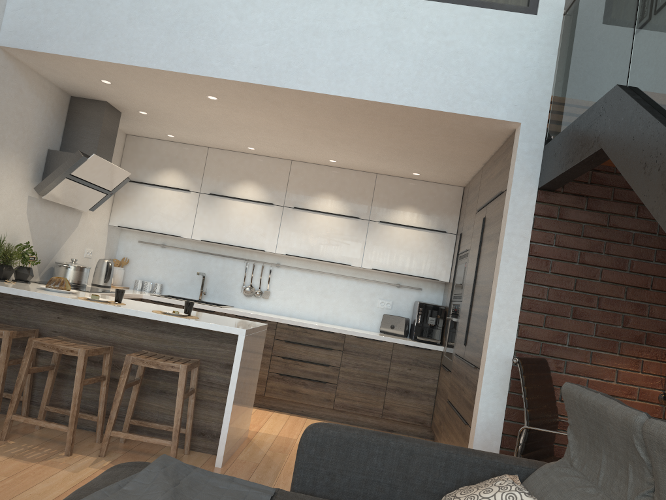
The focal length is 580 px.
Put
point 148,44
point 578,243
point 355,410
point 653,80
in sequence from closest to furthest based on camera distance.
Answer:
point 653,80
point 578,243
point 148,44
point 355,410

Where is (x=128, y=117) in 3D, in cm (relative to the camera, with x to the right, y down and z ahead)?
(-183, -119, 521)

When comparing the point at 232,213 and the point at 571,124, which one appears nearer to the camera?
the point at 571,124

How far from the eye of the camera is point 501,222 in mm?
3706

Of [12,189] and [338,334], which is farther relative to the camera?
[338,334]

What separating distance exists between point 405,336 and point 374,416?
2.85 feet

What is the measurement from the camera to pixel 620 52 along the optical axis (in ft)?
8.79

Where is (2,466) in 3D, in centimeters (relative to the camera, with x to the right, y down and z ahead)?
(-170, 111, 298)

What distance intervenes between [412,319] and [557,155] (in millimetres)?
2862

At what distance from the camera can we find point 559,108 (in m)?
3.54

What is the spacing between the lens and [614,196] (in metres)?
3.53

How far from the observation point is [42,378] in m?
3.86

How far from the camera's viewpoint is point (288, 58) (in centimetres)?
372

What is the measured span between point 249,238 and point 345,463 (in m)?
3.76

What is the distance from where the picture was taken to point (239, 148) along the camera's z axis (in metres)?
5.68

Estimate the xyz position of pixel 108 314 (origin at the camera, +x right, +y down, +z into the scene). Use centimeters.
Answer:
(-150, 43, 387)

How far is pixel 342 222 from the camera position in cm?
571

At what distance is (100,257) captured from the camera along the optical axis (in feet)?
19.0

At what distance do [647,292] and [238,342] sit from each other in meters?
2.49

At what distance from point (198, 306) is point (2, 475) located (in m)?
2.66

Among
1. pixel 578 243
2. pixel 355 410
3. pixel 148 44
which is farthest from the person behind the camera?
pixel 355 410

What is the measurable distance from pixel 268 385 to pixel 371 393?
37.8 inches

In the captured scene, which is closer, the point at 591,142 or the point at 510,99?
the point at 591,142
